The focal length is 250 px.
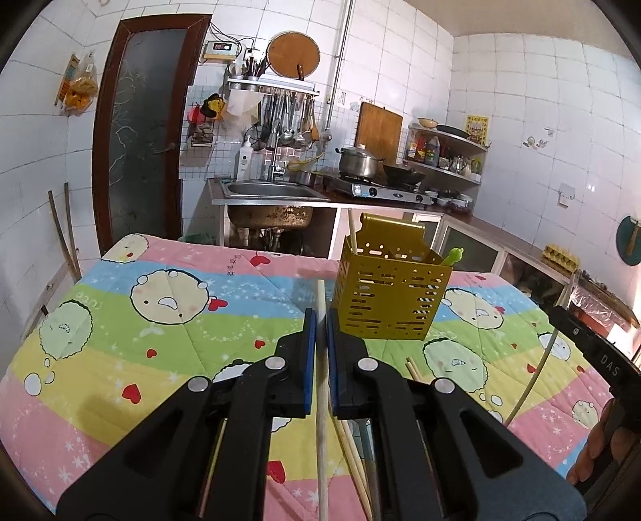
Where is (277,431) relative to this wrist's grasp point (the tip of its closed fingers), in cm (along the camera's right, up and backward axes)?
(-4.2, -13.8, -6.5)

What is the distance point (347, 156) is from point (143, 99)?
134.6 cm

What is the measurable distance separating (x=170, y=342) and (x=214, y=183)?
1.19 meters

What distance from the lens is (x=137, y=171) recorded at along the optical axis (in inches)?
45.95

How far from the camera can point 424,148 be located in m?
1.91

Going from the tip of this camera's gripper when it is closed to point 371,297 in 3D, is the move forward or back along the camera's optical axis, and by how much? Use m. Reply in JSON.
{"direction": "forward", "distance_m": 0.194}

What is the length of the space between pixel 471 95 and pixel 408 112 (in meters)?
0.77

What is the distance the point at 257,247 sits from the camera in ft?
5.16

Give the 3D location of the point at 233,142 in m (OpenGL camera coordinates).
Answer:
(-0.539, 0.695, -1.356)

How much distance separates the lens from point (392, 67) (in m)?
1.55

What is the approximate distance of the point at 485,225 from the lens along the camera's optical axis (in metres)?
1.62

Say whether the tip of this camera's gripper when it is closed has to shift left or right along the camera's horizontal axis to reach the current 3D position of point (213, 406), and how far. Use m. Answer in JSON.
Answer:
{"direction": "left", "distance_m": 0.032}

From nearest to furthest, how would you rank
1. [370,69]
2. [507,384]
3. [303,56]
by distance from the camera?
[507,384] → [303,56] → [370,69]

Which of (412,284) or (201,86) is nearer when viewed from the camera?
(412,284)

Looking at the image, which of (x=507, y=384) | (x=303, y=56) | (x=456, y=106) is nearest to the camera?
(x=507, y=384)

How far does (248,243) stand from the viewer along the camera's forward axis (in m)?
1.60

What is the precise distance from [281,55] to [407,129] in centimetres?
123.7

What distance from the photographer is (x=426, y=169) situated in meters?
2.04

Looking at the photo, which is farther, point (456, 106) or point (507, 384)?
point (456, 106)

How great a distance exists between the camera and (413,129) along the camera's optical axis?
188.2 centimetres

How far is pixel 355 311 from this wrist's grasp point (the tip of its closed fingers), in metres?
0.21

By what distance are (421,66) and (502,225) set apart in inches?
63.07

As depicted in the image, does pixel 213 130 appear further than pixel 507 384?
Yes

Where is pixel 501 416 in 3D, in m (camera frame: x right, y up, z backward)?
(0.242, -0.215, -0.209)

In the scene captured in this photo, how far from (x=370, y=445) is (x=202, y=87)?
1685 mm

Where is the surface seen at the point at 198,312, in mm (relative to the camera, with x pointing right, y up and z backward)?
(-179, -85, -326)

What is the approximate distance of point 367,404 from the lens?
0.207 ft
